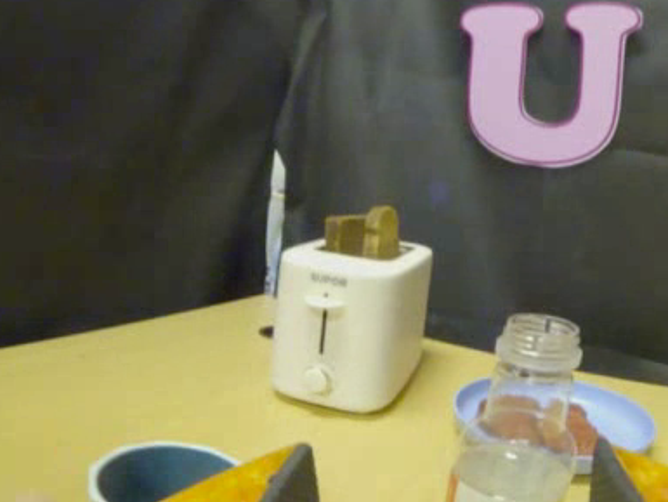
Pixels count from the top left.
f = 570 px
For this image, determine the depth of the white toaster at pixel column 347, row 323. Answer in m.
Roughly 0.538 meters.

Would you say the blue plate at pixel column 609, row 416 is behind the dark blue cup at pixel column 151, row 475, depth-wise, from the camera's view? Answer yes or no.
yes

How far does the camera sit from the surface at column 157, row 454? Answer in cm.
Close to 28.3 centimeters.

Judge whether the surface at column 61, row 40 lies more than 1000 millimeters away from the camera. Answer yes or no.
no

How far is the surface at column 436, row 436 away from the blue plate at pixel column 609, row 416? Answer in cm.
That's roughly 17.8 centimeters.

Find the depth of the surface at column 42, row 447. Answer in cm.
It's 41.6 centimeters away.

